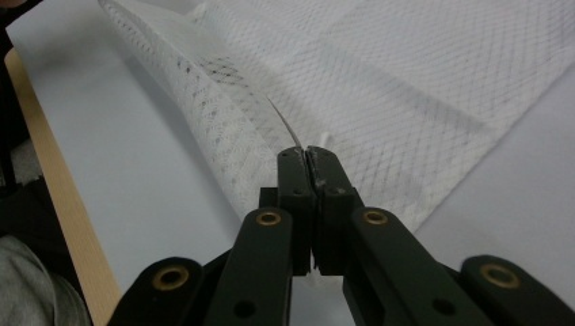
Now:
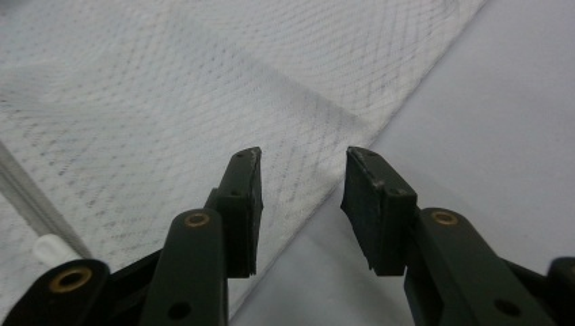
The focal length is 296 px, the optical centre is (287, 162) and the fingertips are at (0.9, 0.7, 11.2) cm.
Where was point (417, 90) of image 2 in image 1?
[534, 106]
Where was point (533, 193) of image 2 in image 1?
out of view
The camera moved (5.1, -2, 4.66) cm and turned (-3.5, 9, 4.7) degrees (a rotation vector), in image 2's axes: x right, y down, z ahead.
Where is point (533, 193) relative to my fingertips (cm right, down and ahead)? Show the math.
Match in image 1: out of view, so can't triangulate
Depth by eye ≈ 11.2 cm
Right of the camera = (x - centre x) × depth / focal length = (533 - 287) × 11.2 / 296 = 9.3 cm
Down from the camera = (y - centre y) × depth / focal length = (193 - 162) × 11.2 / 296 = 1.2 cm
From the fingertips = (right, down, depth) - fingertips = (9.3, 1.2, 11.2) - (0.9, 0.7, 11.2) = (8.4, 0.5, 0.0) cm
Would closing now pinch that exact spot? no
